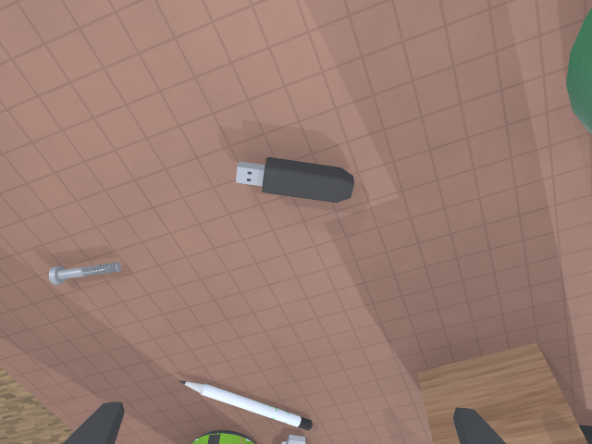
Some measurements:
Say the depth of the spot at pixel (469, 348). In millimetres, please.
283

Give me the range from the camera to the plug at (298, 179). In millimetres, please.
204

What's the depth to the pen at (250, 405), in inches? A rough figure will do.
12

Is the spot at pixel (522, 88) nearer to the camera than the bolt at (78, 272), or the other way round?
spot at pixel (522, 88)

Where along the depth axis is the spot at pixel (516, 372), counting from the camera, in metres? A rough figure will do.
0.27

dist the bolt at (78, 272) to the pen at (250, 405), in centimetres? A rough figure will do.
14

